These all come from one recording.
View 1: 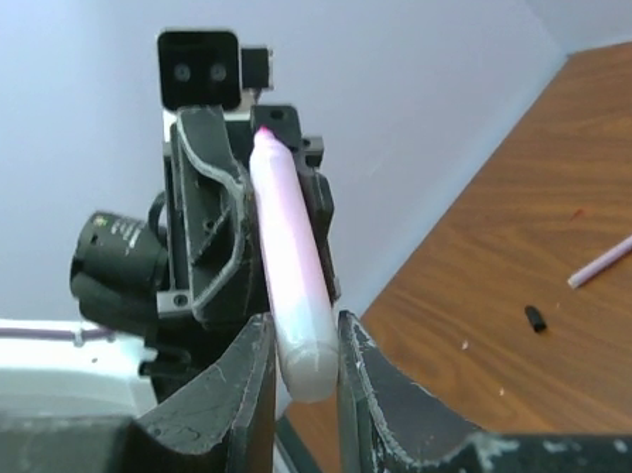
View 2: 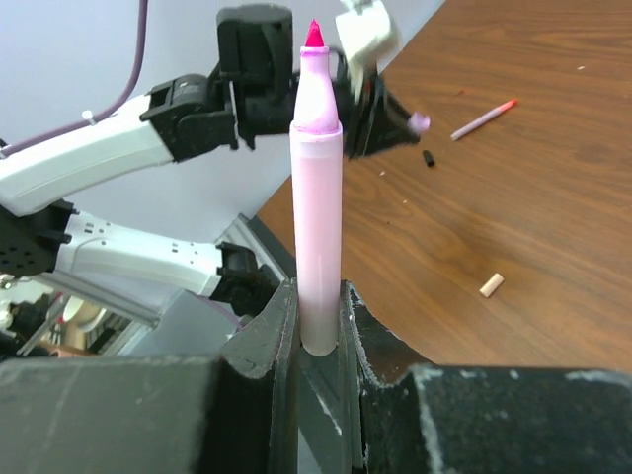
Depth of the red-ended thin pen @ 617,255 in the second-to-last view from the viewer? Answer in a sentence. The range from the camera to the red-ended thin pen @ 617,255 in the second-to-last view is 523 millimetres.
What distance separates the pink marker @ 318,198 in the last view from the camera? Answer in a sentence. The z-distance from the camera to the pink marker @ 318,198 in the last view is 109 millimetres.
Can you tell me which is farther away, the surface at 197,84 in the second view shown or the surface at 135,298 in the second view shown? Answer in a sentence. Out of the surface at 197,84 in the second view shown and the surface at 135,298 in the second view shown, the one further from the camera is the surface at 135,298 in the second view shown.
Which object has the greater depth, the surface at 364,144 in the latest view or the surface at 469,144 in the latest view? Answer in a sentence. As for the surface at 364,144 in the latest view and the surface at 469,144 in the latest view, the farther away is the surface at 469,144 in the latest view.
